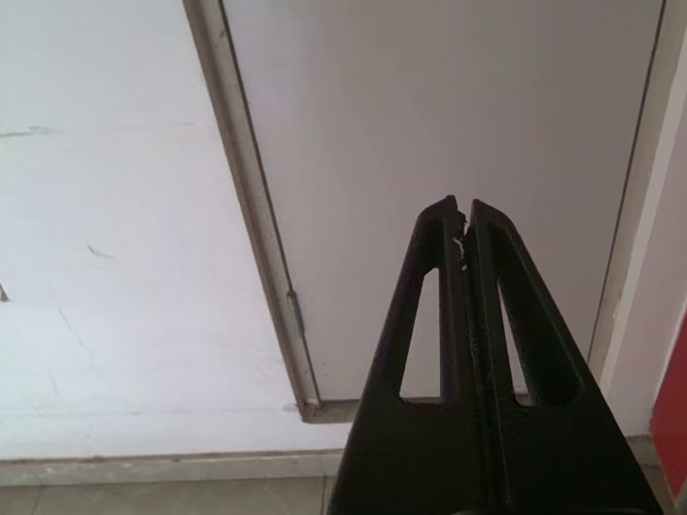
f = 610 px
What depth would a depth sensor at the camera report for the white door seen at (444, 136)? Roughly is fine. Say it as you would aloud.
Eight hundred millimetres
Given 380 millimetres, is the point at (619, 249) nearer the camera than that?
Nope
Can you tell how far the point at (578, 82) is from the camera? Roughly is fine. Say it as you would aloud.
Seven hundred thirty-three millimetres
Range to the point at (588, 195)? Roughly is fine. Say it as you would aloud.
Eight hundred forty-two millimetres
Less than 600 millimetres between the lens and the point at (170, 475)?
Nope
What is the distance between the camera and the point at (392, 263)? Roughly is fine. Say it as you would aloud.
Nine hundred forty-three millimetres
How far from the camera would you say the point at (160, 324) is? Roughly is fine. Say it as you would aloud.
One thousand forty-six millimetres
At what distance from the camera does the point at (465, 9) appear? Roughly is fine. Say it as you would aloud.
Six hundred eighty-eight millimetres
